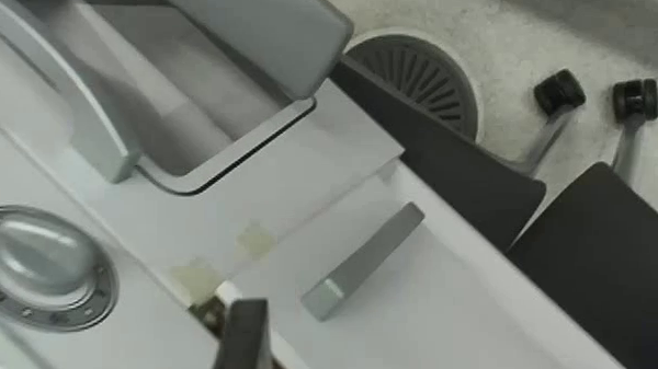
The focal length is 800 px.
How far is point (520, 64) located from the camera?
105.8 centimetres

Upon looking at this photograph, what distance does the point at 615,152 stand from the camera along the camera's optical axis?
101.7cm

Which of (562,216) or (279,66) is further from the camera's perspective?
(562,216)

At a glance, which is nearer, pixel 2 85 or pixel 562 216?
pixel 2 85

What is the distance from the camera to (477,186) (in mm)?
626

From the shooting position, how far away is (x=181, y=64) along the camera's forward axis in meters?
0.500

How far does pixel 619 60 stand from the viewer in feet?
3.324

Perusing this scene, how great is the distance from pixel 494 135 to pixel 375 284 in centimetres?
70.6

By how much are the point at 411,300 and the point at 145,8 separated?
0.232m

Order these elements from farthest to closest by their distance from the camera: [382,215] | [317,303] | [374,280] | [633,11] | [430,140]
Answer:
[633,11] → [430,140] → [382,215] → [374,280] → [317,303]

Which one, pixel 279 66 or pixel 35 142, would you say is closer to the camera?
pixel 35 142

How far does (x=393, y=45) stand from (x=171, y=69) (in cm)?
64.0

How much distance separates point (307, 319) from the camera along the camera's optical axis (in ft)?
1.198

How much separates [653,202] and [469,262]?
56.8 centimetres

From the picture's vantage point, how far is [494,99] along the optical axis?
1084 millimetres

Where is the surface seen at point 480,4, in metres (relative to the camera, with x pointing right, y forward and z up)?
(0.197, 1.058, 0.232)

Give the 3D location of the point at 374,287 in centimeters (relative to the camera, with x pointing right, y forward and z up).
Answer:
(2.4, 42.7, -5.5)

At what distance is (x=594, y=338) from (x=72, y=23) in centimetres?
42.4

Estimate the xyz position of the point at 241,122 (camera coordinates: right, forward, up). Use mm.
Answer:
(-54, 506, 38)

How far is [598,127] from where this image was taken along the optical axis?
1.037m

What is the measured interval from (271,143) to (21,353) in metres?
0.241

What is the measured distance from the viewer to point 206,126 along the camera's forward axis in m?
0.464

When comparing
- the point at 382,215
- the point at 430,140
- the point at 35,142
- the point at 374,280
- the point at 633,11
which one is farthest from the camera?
the point at 633,11
